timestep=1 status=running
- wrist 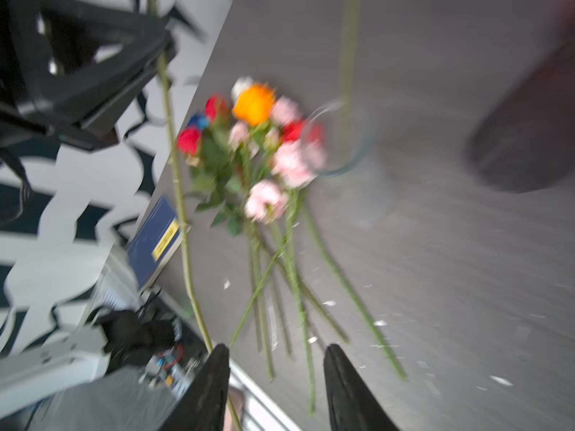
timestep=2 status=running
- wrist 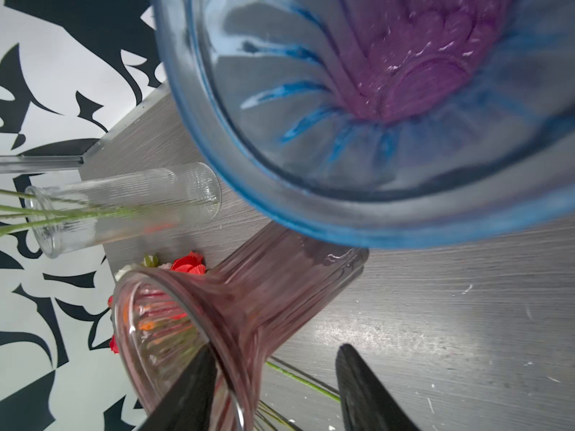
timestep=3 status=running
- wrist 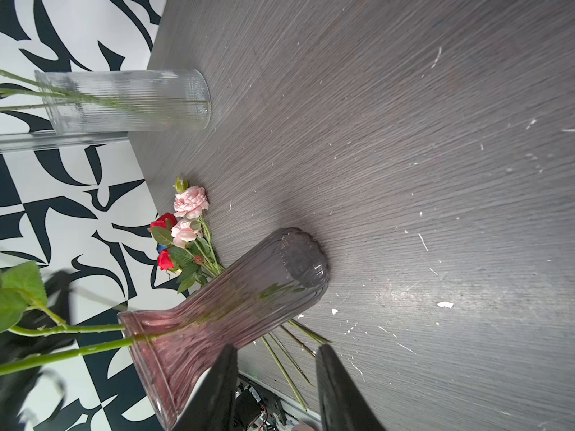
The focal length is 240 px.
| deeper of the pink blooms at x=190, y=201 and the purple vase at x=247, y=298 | the pink blooms |
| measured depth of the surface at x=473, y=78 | 6.7 inches |
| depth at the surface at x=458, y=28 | 6.6 inches |
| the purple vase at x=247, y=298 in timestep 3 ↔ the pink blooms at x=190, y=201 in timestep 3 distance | 11.2 inches |
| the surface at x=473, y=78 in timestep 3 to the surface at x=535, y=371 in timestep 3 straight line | 8.2 inches |
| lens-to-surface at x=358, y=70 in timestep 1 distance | 17.4 inches |
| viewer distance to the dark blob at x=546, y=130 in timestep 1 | 8.5 inches |
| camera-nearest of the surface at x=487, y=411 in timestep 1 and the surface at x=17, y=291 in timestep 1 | the surface at x=487, y=411 in timestep 1 |
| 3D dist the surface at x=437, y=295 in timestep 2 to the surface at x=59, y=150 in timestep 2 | 31.8 inches |
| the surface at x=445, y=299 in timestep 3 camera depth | 8.8 inches |
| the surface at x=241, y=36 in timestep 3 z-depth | 12.0 inches |
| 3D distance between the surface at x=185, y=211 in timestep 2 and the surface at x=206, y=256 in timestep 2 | 4.3 inches |
